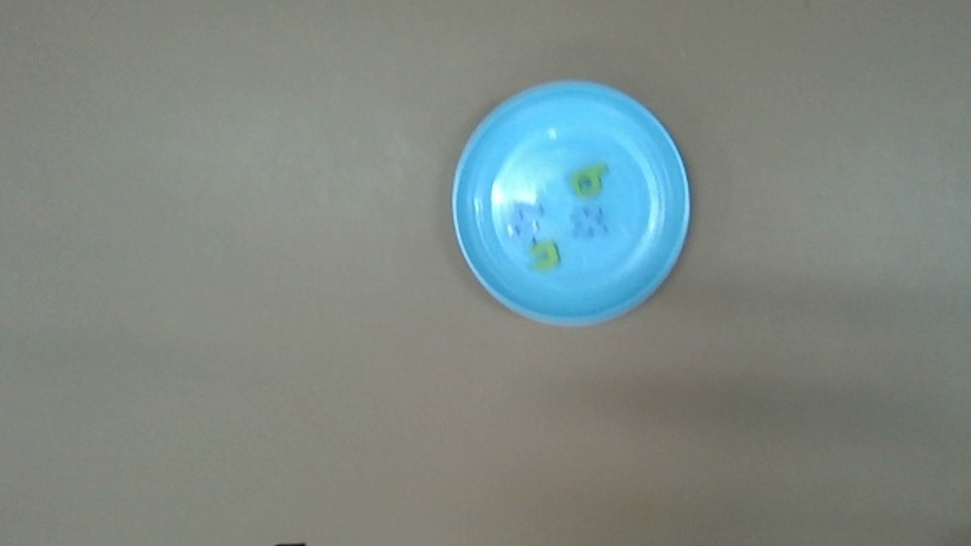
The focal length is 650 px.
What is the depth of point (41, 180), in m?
0.575
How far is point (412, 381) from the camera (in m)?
0.601
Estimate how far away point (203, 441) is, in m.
0.614
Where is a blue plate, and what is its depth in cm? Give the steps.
Position in the image: (571, 181)
Opposite edges: (571, 82), (571, 324)
Size in pixels = 324 - 82 = 242 px
Real size: about 20.1 cm
Distance from the camera = focal length * real size / size in pixels = 650 * 20.1 / 242 = 54.0 cm
